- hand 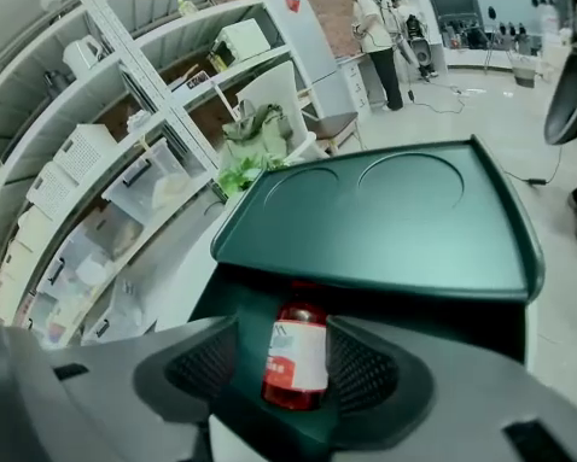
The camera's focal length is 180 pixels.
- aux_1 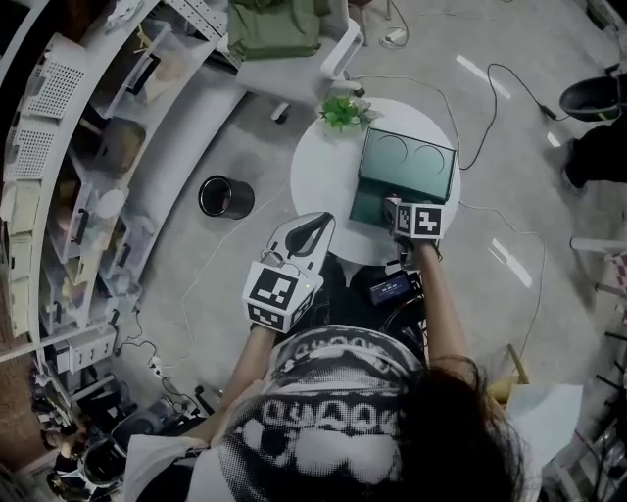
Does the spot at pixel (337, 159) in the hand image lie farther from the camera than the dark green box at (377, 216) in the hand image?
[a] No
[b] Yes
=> [b] Yes
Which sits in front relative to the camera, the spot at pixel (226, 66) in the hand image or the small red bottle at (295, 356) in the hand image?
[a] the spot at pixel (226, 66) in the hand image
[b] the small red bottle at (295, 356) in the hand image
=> [b] the small red bottle at (295, 356) in the hand image
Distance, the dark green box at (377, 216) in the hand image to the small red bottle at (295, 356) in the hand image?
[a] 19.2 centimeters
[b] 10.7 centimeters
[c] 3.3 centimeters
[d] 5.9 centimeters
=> [b] 10.7 centimeters
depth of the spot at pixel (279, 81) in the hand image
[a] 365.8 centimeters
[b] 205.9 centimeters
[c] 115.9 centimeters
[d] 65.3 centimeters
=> [d] 65.3 centimeters
